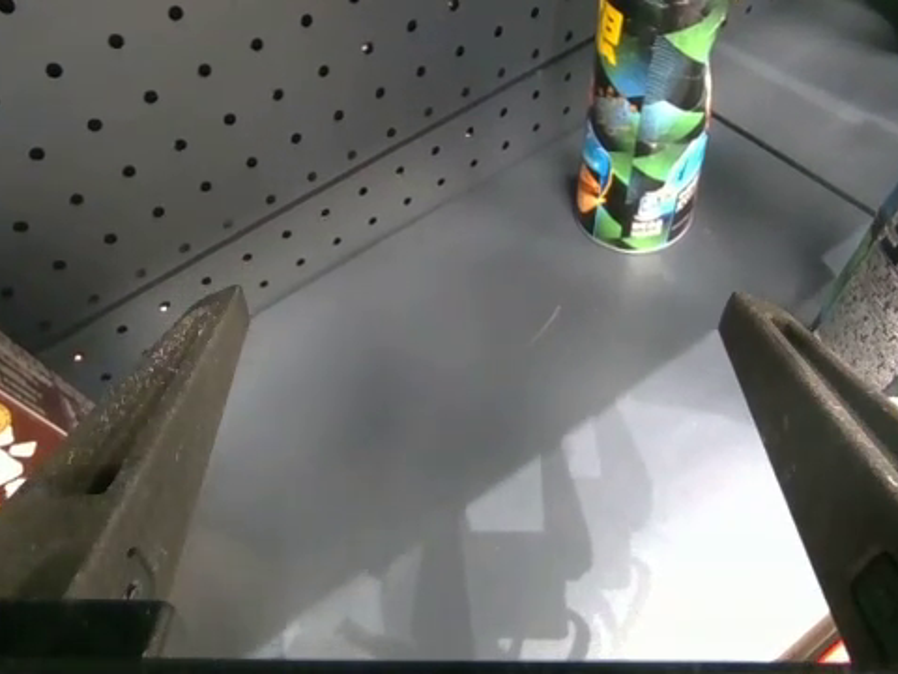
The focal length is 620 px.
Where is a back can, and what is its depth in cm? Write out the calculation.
Location: (642, 130)
Endpoints: (588, 115), (708, 130)
Span in the image = sqrt((708 - 588)**2 + (130 - 115)**2) = 121 px
Real span ~ 5.5 cm
Depth = focal length * real span / span in the image = 620 * 5.5 / 121 = 28.2 cm
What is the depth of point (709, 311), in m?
0.325
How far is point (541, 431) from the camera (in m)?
0.298
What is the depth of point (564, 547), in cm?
26.8
